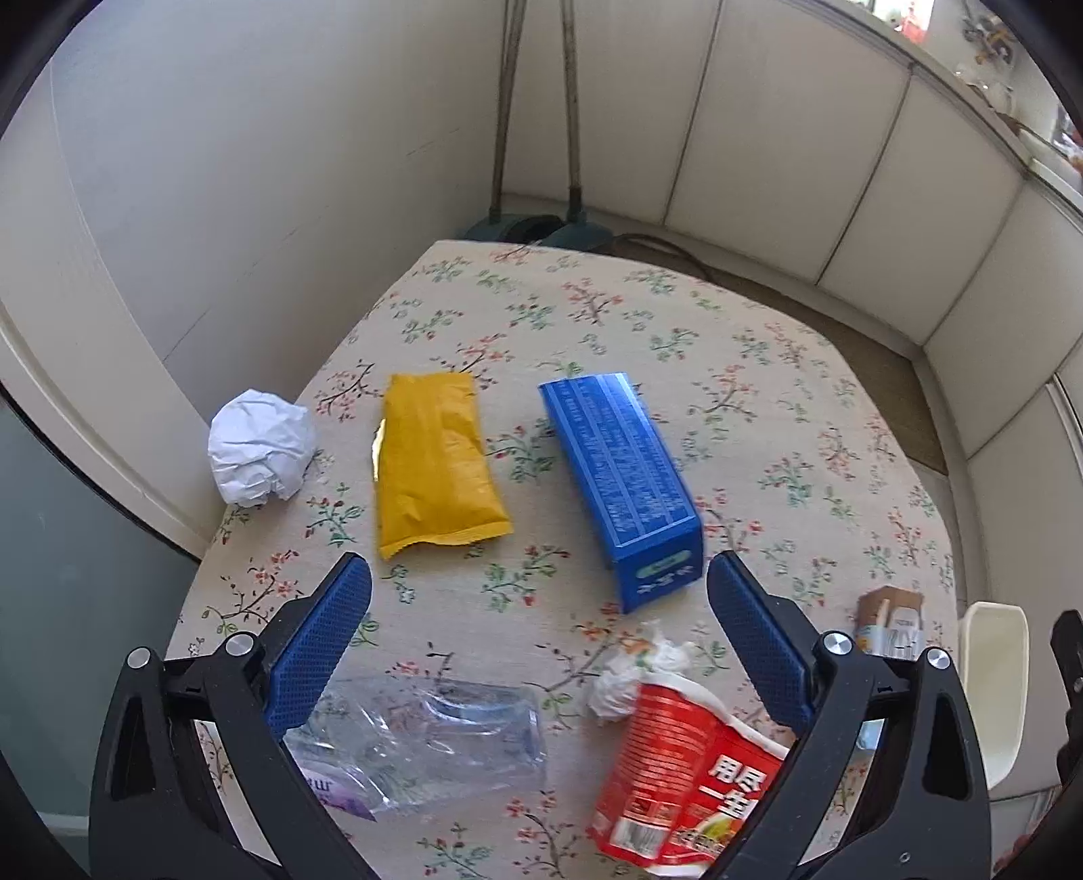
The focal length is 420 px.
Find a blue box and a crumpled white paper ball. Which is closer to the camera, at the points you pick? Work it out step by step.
Blue box: at (623, 474), depth ≈ 22.0 cm
Crumpled white paper ball: at (259, 447), depth ≈ 19.5 cm
Compare the depths: 19.5 < 22.0
Answer: crumpled white paper ball
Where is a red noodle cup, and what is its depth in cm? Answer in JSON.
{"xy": [684, 779], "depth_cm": 12.2}
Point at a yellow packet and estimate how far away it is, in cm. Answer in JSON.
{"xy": [434, 464], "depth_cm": 23.6}
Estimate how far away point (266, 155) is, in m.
0.266
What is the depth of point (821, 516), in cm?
26.3
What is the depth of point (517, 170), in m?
0.797
